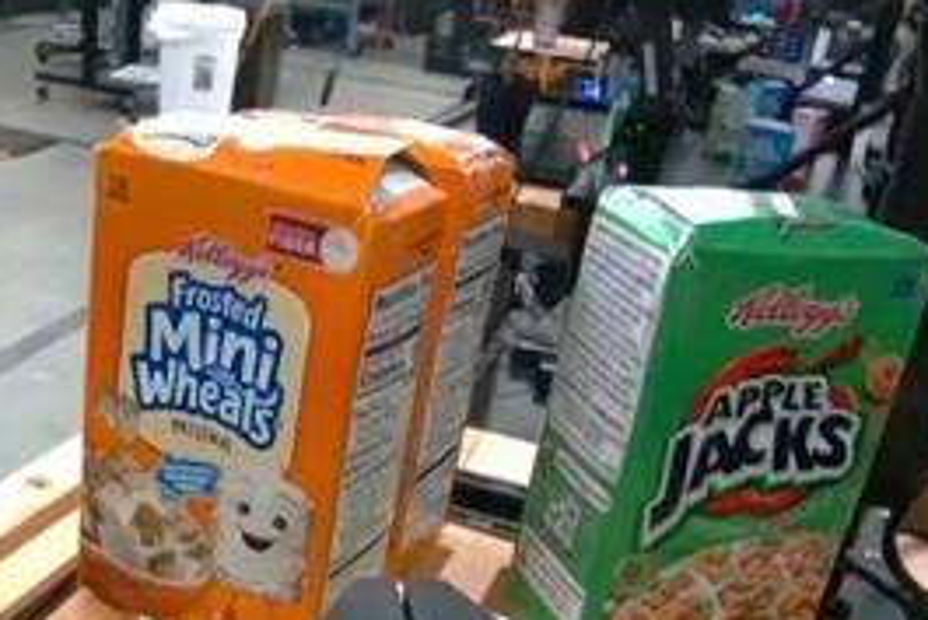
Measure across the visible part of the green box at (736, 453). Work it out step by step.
Actual size ≈ 7.6 cm
Opposite edges: (547, 392), (860, 493)
Size in the image = √((860 − 547)² + (493 − 392)²) = 329 px
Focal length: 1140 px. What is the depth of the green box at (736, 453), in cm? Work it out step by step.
Depth = focal length × actual size ÷ size in the image = 1140 × 7.6 ÷ 329 = 26.3 cm
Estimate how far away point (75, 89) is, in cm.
577.8
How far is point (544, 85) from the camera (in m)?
2.117
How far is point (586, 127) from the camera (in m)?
2.097
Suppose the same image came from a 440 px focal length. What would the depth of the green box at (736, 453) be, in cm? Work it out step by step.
Depth = focal length × actual size ÷ size in the image = 440 × 7.6 ÷ 329 = 10.2 cm
